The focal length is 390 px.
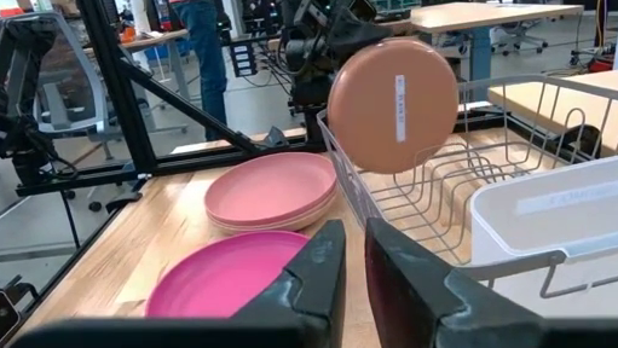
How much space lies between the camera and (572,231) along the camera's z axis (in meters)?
0.265

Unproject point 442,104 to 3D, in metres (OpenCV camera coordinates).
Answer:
(0.156, -0.081, 0.454)

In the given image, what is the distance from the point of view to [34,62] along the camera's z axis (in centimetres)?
82.0

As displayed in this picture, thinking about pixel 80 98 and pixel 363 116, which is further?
pixel 80 98

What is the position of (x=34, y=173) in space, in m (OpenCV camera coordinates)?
(-0.569, -0.001, 0.812)

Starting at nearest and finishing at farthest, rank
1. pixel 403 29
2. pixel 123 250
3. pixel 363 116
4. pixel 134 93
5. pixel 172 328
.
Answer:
pixel 172 328
pixel 363 116
pixel 123 250
pixel 134 93
pixel 403 29

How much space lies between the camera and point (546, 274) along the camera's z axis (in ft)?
0.700

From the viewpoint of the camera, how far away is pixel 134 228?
61.3 centimetres

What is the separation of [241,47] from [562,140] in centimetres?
200.3

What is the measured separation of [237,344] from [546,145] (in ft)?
2.298

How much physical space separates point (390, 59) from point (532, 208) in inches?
9.41

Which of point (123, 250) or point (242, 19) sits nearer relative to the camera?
point (123, 250)

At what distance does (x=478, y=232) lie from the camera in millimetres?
231

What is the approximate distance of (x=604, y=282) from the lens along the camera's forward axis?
0.724ft

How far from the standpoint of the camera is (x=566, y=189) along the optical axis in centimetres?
25.3

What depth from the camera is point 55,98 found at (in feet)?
7.636

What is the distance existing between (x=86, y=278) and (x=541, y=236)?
0.517m
